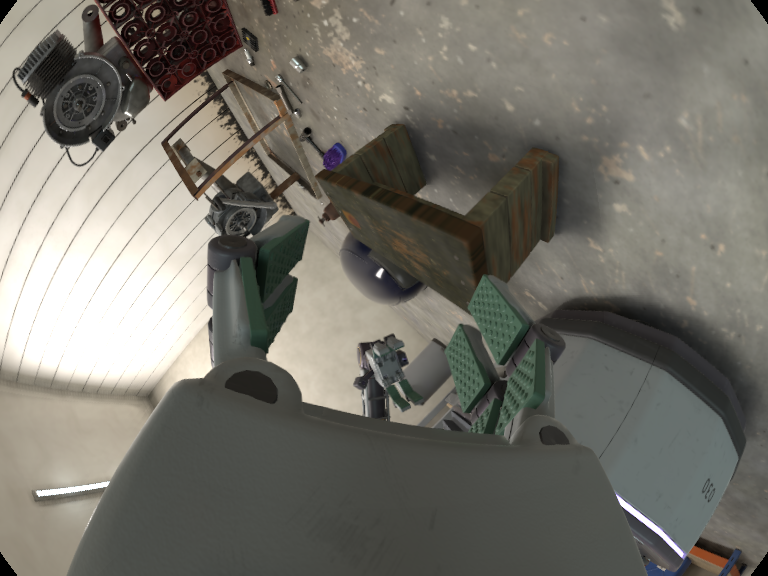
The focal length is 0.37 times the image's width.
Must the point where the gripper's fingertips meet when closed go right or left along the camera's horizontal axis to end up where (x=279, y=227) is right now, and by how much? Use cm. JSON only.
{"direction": "left", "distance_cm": 4.0}

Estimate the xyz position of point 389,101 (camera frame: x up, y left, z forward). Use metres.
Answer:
(0.307, -0.009, 0.392)

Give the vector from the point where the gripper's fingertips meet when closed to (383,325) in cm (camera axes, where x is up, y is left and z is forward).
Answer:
(-28.4, 0.4, 203.4)

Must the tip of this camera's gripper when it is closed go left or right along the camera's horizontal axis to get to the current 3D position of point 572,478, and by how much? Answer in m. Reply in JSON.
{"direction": "right", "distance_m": 0.032}

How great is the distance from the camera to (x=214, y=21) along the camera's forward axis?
1.306 ft

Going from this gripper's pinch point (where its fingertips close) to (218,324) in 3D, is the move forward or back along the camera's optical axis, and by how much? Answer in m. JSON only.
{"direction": "back", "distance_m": 0.076}

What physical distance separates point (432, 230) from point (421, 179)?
0.979 ft

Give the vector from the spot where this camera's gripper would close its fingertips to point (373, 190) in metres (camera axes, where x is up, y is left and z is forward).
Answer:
(0.119, 0.012, 0.181)

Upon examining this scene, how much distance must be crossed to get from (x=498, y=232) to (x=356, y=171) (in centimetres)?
25.2

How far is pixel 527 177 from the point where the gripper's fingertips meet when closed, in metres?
0.225

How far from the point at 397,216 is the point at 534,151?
7.05 inches

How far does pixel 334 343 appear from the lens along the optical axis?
2152mm

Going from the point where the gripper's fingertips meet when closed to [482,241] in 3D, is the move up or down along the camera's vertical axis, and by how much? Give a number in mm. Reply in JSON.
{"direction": "up", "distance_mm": 47}

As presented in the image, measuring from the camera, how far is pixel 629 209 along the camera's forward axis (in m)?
0.215

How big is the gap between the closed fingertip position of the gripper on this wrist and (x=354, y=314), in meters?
2.104

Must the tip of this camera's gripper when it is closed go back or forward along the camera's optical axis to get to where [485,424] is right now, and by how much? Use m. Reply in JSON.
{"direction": "back", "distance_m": 0.043}

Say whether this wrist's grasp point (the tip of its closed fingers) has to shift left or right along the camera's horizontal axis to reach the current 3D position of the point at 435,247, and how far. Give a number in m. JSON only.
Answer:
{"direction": "right", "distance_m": 0.050}

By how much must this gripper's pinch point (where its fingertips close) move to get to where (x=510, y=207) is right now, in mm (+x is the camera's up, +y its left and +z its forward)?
(87, -125, 123)

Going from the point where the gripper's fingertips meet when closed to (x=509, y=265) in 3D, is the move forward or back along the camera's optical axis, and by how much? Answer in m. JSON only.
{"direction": "forward", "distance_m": 0.187}

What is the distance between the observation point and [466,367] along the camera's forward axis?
0.124 m
